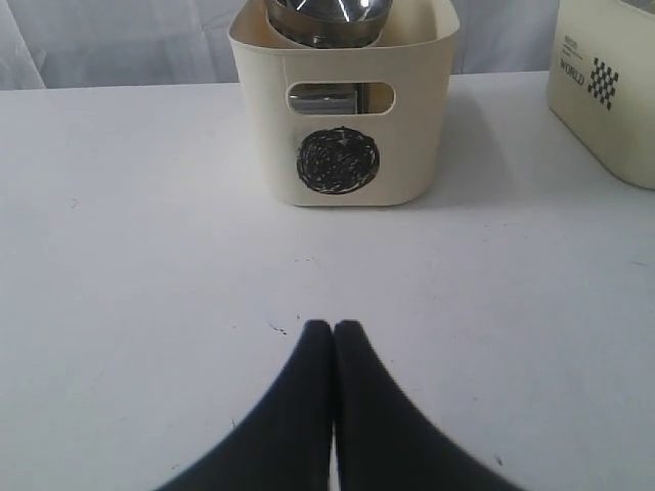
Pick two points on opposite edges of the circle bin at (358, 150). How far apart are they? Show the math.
True size ≈ 15.6 cm
Edges: (246, 103), (444, 103)
Apparent size = 444 - 246 = 198 px
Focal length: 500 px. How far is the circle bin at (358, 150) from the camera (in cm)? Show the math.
Distance from the camera = focal length · true size / apparent size = 500 · 15.6 / 198 = 39.4 cm
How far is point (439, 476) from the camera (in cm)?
6.1
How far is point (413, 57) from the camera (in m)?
0.350
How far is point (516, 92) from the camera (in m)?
0.635
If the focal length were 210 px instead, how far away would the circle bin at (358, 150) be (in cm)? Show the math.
Distance from the camera = focal length · true size / apparent size = 210 · 15.6 / 198 = 16.5 cm
